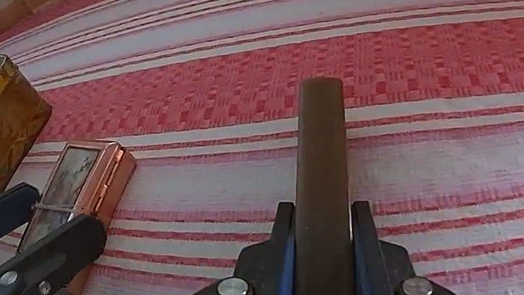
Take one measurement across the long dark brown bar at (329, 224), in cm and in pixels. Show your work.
Physical span ≈ 1.5 cm
Opposite edges: (294, 224), (350, 224)
Span in pixels = 350 - 294 = 56 px
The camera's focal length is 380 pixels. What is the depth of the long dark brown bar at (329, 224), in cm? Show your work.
Depth = focal length · physical span / span in pixels = 380 · 1.5 / 56 = 10.2 cm
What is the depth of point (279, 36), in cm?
20.8
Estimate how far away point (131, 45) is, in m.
0.245
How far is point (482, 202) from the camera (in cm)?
12.3
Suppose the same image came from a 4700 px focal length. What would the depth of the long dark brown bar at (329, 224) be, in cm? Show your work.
Depth = focal length · physical span / span in pixels = 4700 · 1.5 / 56 = 125.9 cm
